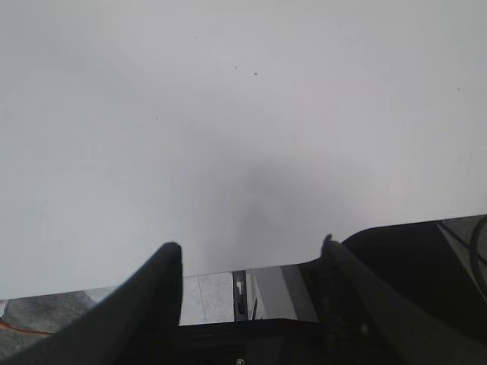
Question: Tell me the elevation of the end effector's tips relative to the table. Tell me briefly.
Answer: The drop is 17.6 cm.

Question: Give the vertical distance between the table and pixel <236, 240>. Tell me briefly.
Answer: Its height is 0.0 cm.

